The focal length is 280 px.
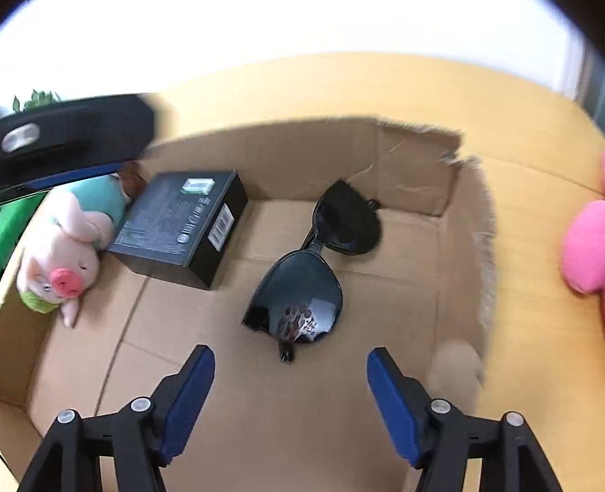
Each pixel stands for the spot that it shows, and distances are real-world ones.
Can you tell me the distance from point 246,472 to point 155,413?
0.107 meters

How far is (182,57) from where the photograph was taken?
635 mm

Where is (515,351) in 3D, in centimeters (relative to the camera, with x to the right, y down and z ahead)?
(14.5, 6.5, 13.5)

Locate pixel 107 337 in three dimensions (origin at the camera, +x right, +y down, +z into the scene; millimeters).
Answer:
(-181, 80, 200)

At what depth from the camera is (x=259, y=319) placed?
0.170m

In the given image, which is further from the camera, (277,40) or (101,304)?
(277,40)

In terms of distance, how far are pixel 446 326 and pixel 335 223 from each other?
0.329 feet

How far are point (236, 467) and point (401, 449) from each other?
0.392 feet

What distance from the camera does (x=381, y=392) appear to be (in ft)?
0.299

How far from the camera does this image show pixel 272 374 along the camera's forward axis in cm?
15.9

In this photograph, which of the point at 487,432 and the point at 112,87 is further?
the point at 112,87

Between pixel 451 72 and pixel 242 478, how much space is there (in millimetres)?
614

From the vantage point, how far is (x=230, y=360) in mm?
169

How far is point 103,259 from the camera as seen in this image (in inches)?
10.26

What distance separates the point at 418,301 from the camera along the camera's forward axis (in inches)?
6.52

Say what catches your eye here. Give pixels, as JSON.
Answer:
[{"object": "cardboard box", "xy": [414, 162]}]

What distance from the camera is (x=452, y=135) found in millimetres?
151

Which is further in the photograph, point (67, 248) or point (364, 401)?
point (67, 248)
